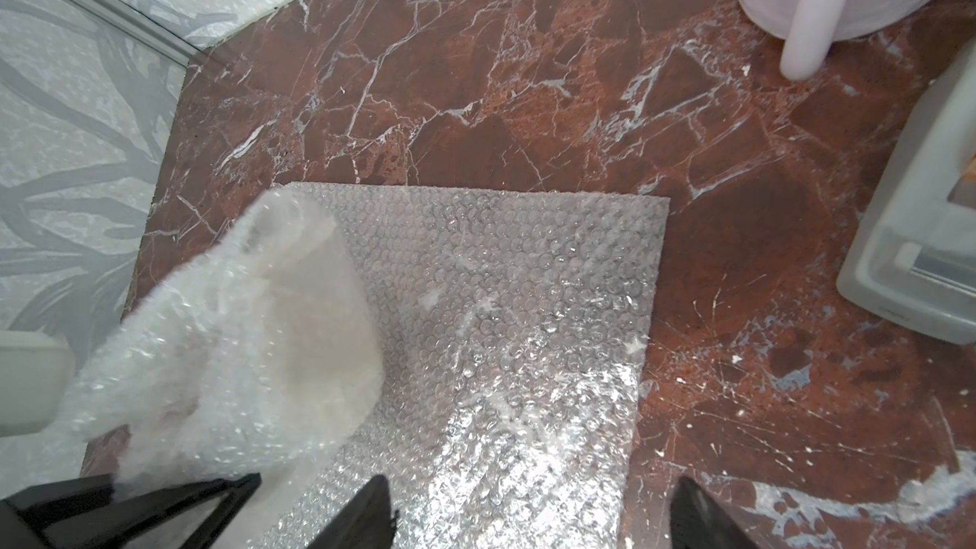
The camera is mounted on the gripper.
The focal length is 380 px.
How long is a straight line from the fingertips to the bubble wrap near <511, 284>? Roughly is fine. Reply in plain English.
Measured at the fingertips, my distance to the bubble wrap near <511, 284> is 7 in.
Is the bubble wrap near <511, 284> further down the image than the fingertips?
No.
